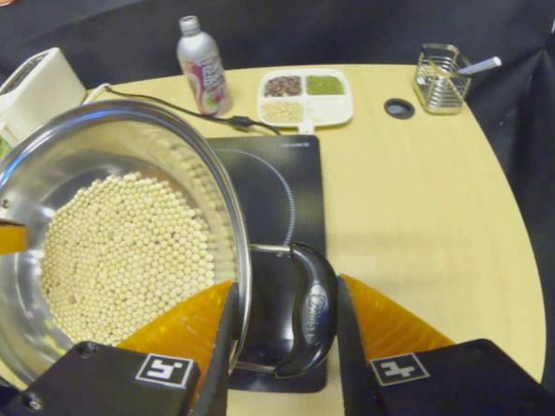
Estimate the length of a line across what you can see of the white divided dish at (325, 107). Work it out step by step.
Actual span ≈ 16.5 cm
Opposite edges: (257, 100), (352, 100)
Apparent span = 352 - 257 = 95 px
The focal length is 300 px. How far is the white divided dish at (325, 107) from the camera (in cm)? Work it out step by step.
Depth = focal length * actual span / apparent span = 300 * 16.5 / 95 = 52.1 cm
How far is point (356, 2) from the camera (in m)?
0.557
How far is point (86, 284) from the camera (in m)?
0.196
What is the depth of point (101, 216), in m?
0.224
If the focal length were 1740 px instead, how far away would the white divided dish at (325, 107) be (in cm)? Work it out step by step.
Depth = focal length * actual span / apparent span = 1740 * 16.5 / 95 = 302.2 cm
